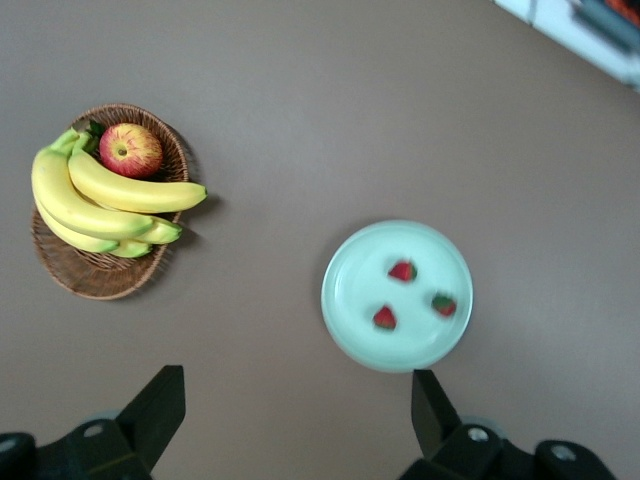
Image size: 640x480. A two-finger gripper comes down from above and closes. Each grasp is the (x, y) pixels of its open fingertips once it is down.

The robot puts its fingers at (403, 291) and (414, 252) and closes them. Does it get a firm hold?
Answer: Yes

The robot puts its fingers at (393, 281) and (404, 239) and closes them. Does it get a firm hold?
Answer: No

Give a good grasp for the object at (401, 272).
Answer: [[400, 289], [405, 251]]

